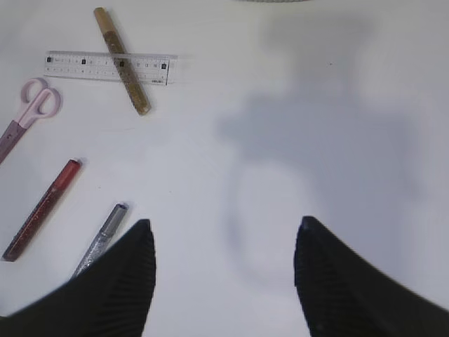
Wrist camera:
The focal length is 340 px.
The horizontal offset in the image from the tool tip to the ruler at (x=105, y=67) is 121 millimeters to the left.
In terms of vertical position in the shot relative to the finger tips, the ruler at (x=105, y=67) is further up.
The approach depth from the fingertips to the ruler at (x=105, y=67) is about 282 millimeters.
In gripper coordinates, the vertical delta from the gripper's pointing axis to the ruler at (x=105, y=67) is 5 millimeters up.
